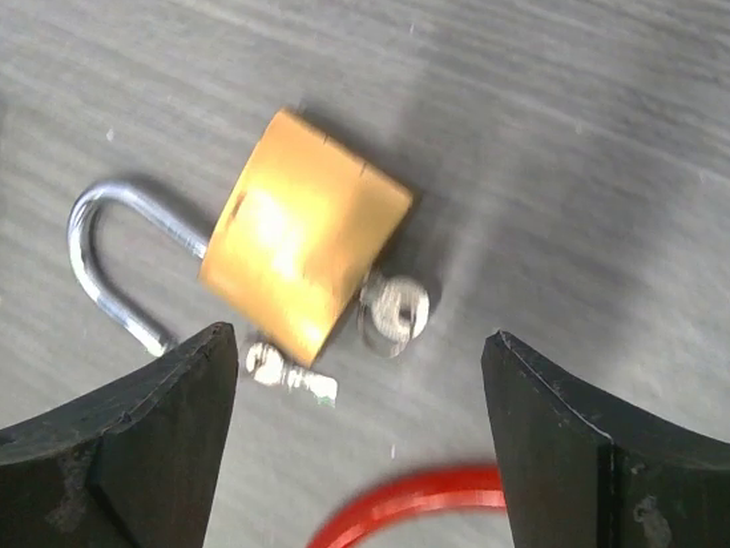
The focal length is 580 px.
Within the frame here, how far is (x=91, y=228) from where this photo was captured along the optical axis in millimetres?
226

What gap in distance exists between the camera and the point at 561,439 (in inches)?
3.50

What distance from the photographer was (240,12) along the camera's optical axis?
18.4 cm

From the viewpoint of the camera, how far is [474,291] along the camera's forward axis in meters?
0.18

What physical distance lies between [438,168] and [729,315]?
0.09 metres

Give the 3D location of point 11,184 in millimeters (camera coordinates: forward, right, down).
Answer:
(235, -145, -37)

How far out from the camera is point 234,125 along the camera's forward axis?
0.636 ft

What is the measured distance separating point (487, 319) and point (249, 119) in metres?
0.10

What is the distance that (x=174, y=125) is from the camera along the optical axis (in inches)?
7.95

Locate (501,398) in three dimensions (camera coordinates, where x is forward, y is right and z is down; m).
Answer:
(0.128, 0.031, 0.028)

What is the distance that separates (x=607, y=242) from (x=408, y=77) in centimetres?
7.5

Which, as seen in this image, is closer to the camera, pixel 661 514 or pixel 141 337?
pixel 661 514

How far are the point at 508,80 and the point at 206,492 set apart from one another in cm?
13.2

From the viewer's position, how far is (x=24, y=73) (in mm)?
219

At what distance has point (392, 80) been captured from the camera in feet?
0.56

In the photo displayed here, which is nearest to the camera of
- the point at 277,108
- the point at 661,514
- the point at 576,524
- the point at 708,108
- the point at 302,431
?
the point at 661,514

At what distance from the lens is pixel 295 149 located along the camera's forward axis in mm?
171

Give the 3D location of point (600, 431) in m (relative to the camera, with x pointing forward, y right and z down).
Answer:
(0.081, 0.034, 0.022)

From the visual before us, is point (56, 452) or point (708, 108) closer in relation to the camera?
point (56, 452)

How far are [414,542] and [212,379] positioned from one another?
0.393 ft

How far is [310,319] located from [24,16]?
159mm

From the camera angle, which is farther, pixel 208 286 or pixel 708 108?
pixel 208 286

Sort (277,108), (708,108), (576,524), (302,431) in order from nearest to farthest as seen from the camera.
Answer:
(576,524), (708,108), (277,108), (302,431)
